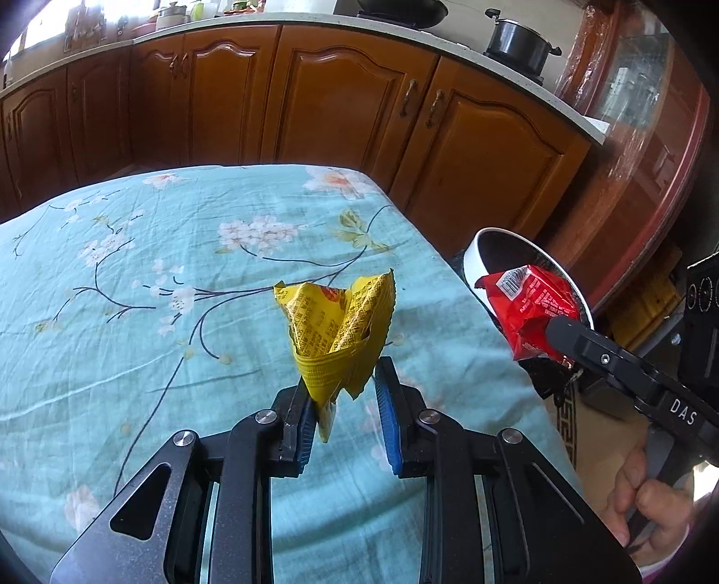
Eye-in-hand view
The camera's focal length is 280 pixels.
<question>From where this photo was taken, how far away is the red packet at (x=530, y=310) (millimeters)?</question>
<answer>135 millimeters</answer>
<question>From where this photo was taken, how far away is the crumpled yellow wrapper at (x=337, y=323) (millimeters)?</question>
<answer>98 millimeters</answer>
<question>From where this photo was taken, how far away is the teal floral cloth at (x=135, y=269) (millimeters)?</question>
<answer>183 millimeters</answer>
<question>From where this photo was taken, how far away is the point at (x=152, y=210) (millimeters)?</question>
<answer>234 millimeters</answer>
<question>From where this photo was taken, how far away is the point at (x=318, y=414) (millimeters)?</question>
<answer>95 millimeters</answer>
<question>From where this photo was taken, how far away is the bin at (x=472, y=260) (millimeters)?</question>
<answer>275 millimeters</answer>
